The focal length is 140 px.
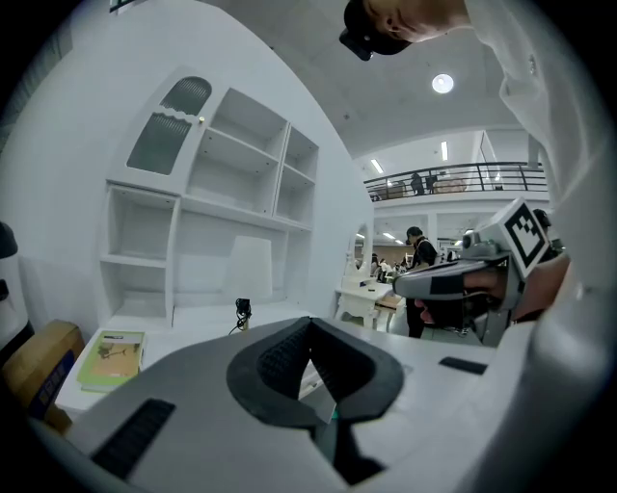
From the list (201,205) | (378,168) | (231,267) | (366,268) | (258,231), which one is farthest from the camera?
(378,168)

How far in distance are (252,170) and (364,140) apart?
17.356 feet

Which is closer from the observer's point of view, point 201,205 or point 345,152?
point 201,205

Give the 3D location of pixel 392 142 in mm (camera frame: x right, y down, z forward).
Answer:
(2843, -3508, 3904)

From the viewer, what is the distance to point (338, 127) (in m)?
4.261

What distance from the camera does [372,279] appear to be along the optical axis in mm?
2041

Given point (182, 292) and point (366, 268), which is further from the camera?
point (366, 268)

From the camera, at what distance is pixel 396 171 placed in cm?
436.9

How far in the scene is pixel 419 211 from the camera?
3.597m

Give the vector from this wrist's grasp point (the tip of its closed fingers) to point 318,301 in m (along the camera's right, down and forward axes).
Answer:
(0.092, 0.499, 1.284)

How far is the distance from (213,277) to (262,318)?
357 millimetres

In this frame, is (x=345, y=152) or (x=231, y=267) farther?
(x=345, y=152)

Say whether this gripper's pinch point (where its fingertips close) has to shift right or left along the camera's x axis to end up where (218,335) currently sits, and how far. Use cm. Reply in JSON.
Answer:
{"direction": "left", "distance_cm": 35.3}

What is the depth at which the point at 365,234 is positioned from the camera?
7.101ft

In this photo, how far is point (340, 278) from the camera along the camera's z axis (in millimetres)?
1699

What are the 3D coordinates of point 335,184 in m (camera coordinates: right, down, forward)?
(0.293, -0.691, 1.528)

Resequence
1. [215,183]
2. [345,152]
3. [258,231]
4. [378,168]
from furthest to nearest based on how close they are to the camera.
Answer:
1. [378,168]
2. [345,152]
3. [258,231]
4. [215,183]

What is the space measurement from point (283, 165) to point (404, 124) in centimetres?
539.6

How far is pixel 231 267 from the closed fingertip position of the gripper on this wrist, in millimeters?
364

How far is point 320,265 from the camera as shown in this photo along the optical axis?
1.386m

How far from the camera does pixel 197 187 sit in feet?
2.075

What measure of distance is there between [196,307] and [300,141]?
4.033 ft

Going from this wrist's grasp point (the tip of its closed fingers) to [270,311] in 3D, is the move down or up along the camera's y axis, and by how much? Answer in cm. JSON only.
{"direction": "down", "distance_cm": 32.9}

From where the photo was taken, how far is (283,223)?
0.788 meters

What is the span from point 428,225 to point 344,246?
133.14 inches

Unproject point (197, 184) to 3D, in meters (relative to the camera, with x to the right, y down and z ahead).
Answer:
(-0.593, -0.332, 0.631)

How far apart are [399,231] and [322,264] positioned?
4676mm
